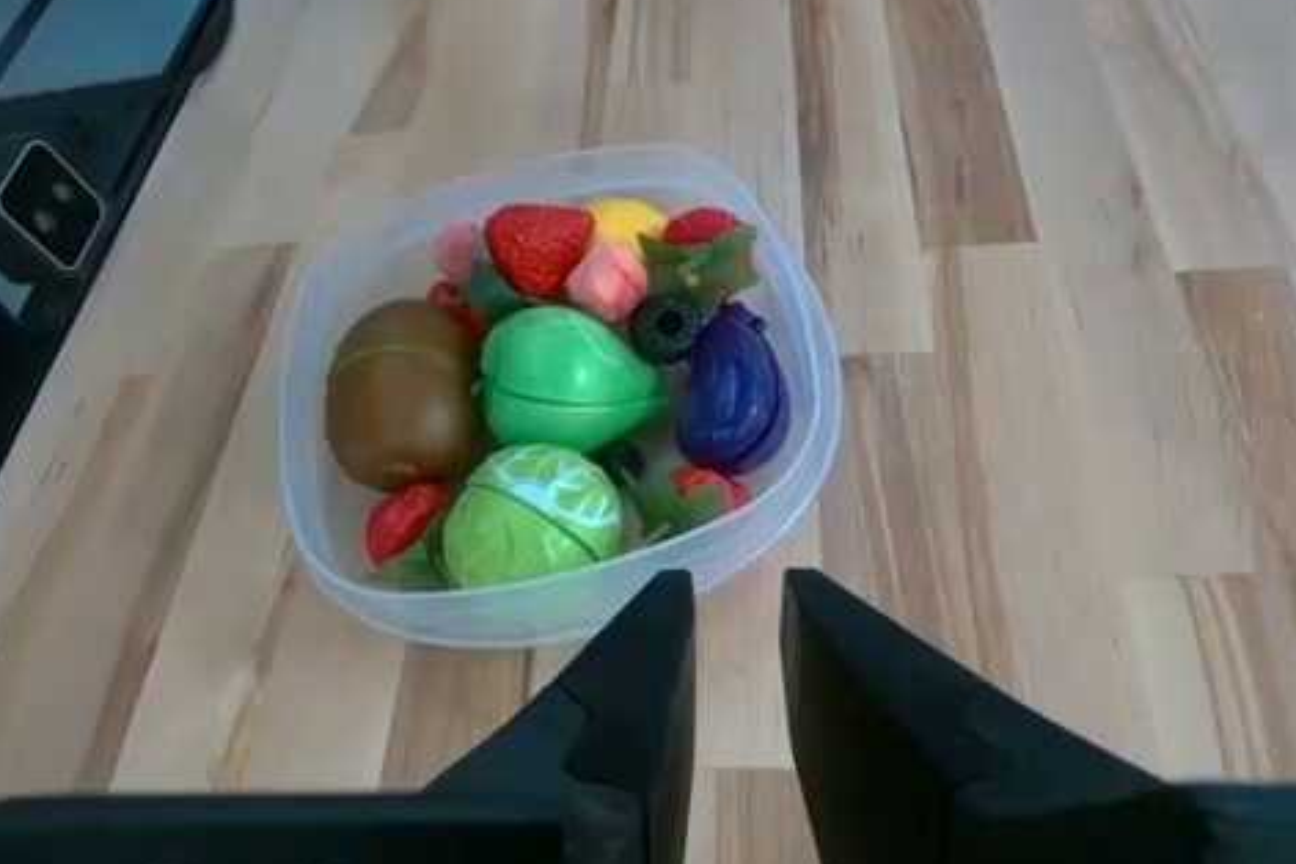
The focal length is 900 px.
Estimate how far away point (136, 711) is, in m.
0.286
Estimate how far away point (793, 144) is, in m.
0.383
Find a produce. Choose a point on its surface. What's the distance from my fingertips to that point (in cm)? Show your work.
Where the fingertips would meet: pixel (753, 610), depth ≈ 10.9 cm
Produce: pixel (565, 381), depth ≈ 27.5 cm
Forward = object depth − fingertip depth = 27.5 − 10.9 = 16.6 cm
Right of the fingertips ≈ -4.1 cm
Down from the fingertips ≈ -4.2 cm
Straight-line distance = √(forward² + right² + down²) = √(16.6² + (-4.1)² + (-4.2)²) = 17.6 cm
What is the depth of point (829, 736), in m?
0.084
